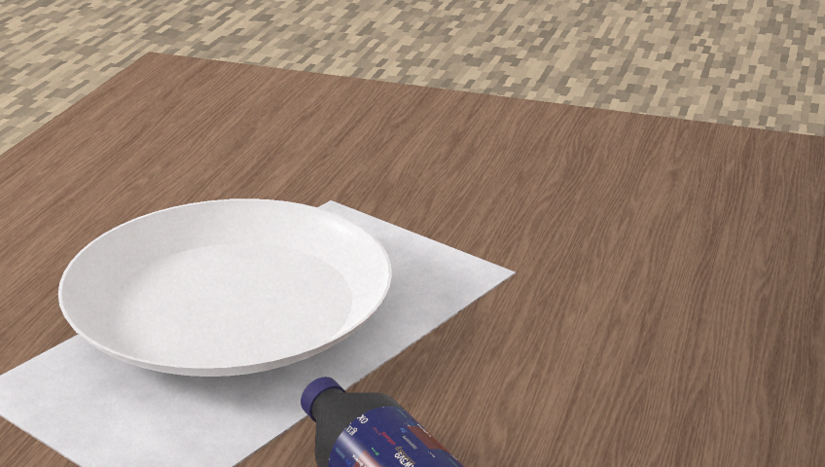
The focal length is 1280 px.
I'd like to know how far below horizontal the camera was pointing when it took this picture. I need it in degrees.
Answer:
Approximately 29 degrees.
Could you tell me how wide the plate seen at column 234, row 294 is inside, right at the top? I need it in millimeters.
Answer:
Approximately 258 millimetres.
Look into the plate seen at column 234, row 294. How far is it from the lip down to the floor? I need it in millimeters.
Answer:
Approximately 28 millimetres.
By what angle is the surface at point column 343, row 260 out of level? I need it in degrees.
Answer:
Approximately 35 degrees.
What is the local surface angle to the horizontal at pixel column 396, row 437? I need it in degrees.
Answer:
Approximately 4 degrees.
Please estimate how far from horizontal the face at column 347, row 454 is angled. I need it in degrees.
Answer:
Approximately 55 degrees.
